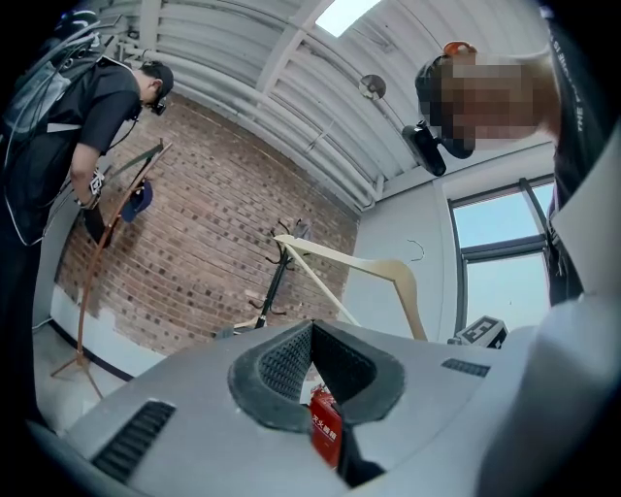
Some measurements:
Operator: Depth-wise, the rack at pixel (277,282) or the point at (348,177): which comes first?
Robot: The rack at pixel (277,282).
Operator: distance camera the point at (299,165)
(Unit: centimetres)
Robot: 157.8 centimetres.
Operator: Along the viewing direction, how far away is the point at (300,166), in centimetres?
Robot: 158.5 centimetres.
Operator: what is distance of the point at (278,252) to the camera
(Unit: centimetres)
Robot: 130.8 centimetres.
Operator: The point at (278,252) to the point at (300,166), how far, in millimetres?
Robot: 1057 millimetres.
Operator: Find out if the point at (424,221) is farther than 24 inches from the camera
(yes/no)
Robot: Yes.
